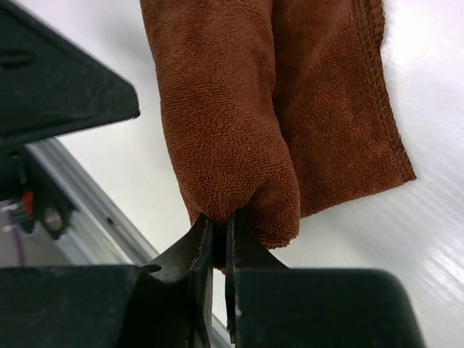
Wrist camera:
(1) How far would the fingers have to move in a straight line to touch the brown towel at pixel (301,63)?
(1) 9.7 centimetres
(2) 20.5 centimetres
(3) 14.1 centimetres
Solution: 1
